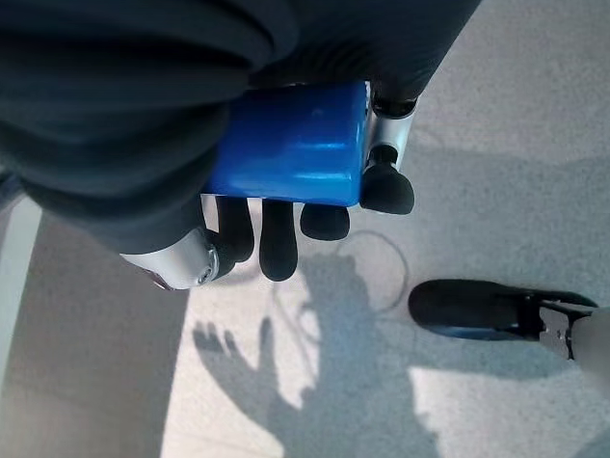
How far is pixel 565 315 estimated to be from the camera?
0.341 meters

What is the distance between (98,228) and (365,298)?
1.353 feet

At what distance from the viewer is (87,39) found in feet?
0.114

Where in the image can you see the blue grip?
(289, 146)

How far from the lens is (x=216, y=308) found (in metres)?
0.426

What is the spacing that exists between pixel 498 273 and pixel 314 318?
26.4 centimetres

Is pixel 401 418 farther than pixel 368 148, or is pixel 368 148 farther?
pixel 401 418

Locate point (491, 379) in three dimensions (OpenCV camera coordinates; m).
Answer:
(0.254, 0.205, 0.420)

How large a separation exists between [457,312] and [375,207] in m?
0.363

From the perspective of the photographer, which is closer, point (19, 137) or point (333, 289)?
point (19, 137)

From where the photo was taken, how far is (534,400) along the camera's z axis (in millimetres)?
412

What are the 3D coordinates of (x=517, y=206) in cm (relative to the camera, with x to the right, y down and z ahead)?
(29.4, -3.0, 44.1)

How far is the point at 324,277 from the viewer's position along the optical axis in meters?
0.437

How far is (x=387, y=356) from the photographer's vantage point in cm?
42.9

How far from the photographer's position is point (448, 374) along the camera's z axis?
1.387 ft

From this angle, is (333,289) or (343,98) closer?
(343,98)

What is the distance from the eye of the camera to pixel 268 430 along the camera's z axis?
417mm

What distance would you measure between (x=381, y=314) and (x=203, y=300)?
0.255 metres
